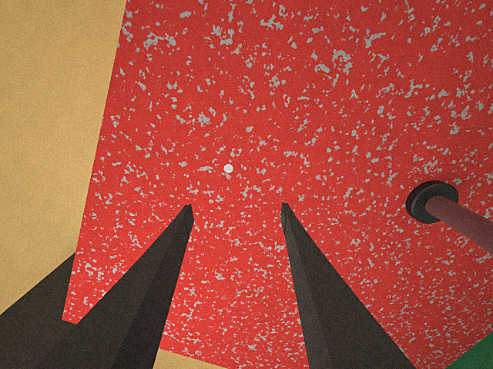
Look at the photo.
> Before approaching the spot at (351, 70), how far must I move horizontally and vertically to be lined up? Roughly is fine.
Right: 184 mm, then up: 81 mm.
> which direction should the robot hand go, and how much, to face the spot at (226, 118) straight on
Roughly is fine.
Left: 29 mm, then up: 5 mm.
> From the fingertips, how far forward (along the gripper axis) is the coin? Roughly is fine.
245 mm.
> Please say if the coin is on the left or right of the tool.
Left.
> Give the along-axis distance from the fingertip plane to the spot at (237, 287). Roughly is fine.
190 mm.
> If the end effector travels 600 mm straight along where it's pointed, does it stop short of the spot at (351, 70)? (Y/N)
N.
